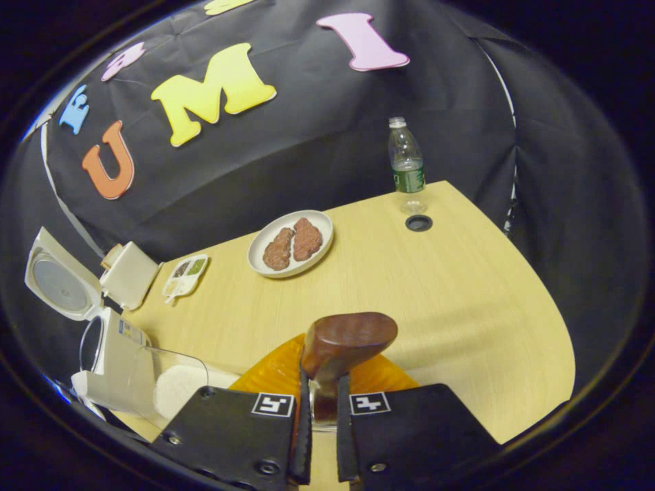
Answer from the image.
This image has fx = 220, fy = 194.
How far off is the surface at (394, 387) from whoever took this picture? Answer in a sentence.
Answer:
The camera is separated from the surface at (394, 387) by 3.1 inches.
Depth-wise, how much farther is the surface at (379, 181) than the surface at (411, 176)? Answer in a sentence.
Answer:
Seen from the camera, the surface at (379, 181) lies further off than the surface at (411, 176) by about 9.4 inches.
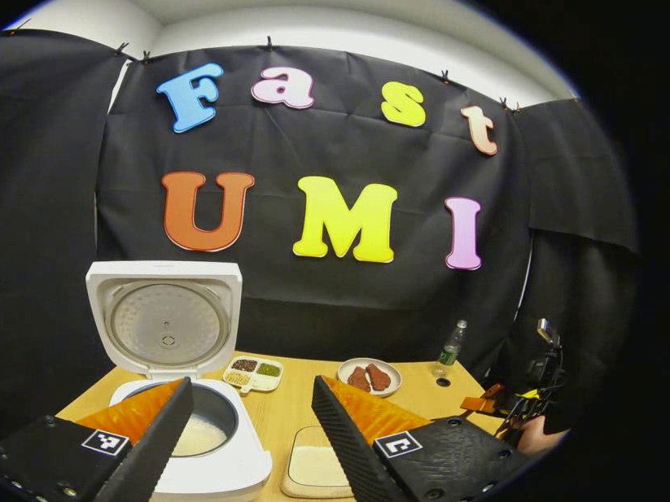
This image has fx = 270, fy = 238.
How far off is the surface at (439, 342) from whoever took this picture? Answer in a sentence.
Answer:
The camera is separated from the surface at (439, 342) by 35.7 inches.
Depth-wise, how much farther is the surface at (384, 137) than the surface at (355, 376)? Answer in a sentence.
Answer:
Seen from the camera, the surface at (384, 137) lies further off than the surface at (355, 376) by about 6.4 inches.
